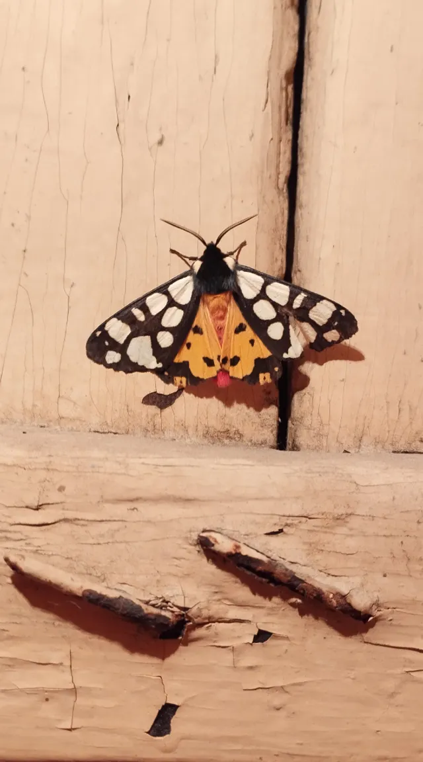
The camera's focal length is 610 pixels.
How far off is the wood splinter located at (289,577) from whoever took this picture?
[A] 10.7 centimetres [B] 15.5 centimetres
[A]
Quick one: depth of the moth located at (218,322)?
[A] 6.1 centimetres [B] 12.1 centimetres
[B]
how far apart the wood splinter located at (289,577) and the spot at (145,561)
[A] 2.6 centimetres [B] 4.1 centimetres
[A]
